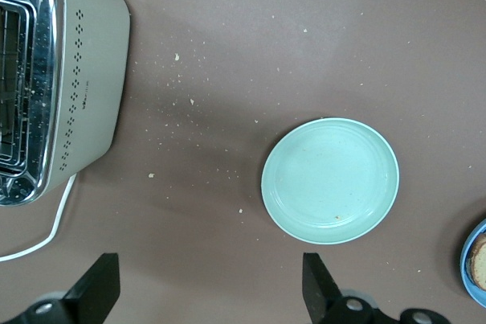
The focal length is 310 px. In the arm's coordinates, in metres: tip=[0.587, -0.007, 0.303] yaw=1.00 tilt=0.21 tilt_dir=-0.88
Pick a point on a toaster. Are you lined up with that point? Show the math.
Toaster: at (51, 25)
Spot straight below the gripper: (237, 124)
Gap right in the picture ~ -0.149 m
Gap up in the picture ~ 0.130 m
Picture right, in the arm's axes = (cos(yaw), sin(yaw)) = (cos(1.00), sin(1.00)) = (0.540, 0.841)
Picture up, in the arm's axes = (-sin(yaw), cos(yaw)) = (-0.841, 0.540)
Move = gap right * picture right + gap up * picture up = -0.149 * (0.540, 0.841) + 0.130 * (-0.841, 0.540) = (-0.190, -0.055) m
Target = tip + move = (0.587, -0.007) + (-0.190, -0.055) = (0.397, -0.062) m
Length of the move = sqrt((-0.190)**2 + (-0.055)**2) = 0.198 m
Lined up (within 0.02 m)? 0.198 >= 0.02, so no
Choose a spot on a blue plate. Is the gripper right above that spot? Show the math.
Blue plate: at (329, 182)
Spot straight below the gripper: (237, 124)
Gap right in the picture ~ 0.139 m
Gap up in the picture ~ -0.088 m
Picture right, in the arm's axes = (cos(yaw), sin(yaw)) = (cos(1.00), sin(1.00)) = (0.540, 0.841)
Picture up, in the arm's axes = (-sin(yaw), cos(yaw)) = (-0.841, 0.540)
Move = gap right * picture right + gap up * picture up = 0.139 * (0.540, 0.841) + (-0.088) * (-0.841, 0.540) = (0.149, 0.069) m
Target = tip + move = (0.587, -0.007) + (0.149, 0.069) = (0.736, 0.062) m
Length of the move = sqrt(0.149**2 + 0.069**2) = 0.164 m
Lined up (within 0.02 m)? 0.164 >= 0.02, so no
